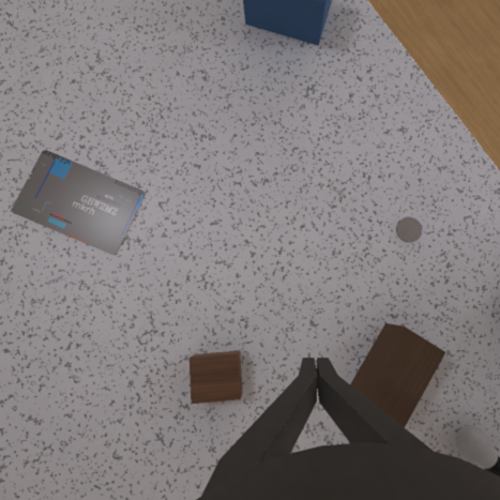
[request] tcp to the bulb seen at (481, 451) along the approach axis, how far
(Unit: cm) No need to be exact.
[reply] Approximately 10 centimetres.
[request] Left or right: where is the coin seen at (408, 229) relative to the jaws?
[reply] Right.
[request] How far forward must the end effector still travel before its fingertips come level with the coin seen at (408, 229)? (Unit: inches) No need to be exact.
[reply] Approximately 6 inches.
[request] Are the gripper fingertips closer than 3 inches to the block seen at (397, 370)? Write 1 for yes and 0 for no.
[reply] 0
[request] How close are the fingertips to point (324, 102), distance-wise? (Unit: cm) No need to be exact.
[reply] Approximately 24 centimetres.
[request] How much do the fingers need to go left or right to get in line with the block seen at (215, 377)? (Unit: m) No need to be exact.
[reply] Left by 0.06 metres.
